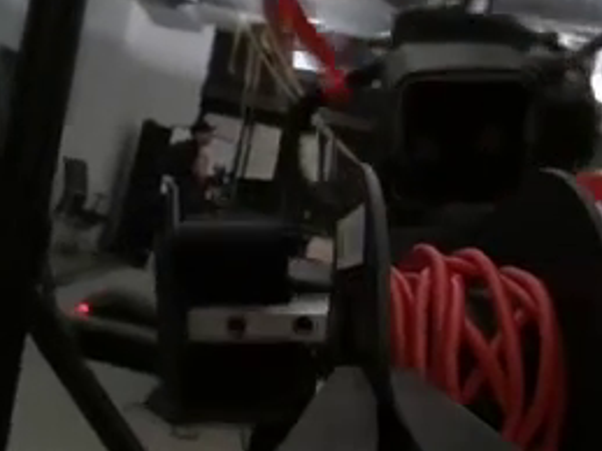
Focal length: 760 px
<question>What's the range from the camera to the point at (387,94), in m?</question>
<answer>That's 0.239 meters.</answer>
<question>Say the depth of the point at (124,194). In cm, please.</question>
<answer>Close to 532.7 centimeters.</answer>
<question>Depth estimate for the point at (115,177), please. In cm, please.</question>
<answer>536.7 centimeters, roughly.</answer>
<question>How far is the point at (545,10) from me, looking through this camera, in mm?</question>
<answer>Close to 4745 millimeters.</answer>
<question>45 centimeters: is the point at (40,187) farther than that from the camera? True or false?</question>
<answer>True.</answer>
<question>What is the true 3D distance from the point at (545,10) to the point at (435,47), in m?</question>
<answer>4.889 meters</answer>
